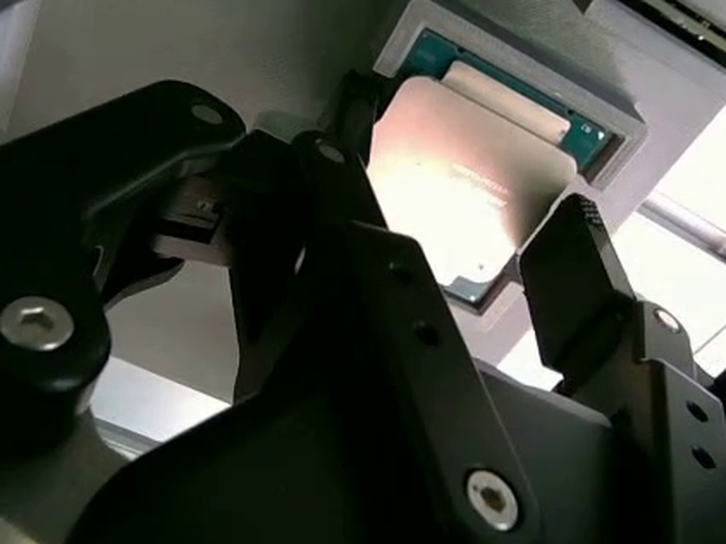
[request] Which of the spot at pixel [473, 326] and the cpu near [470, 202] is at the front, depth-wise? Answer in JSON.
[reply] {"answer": "cpu near [470, 202]"}
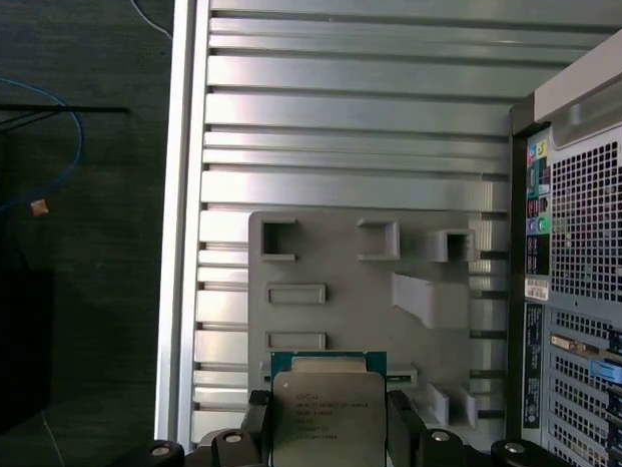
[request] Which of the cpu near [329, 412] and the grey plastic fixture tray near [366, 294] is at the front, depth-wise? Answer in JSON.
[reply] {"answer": "cpu"}
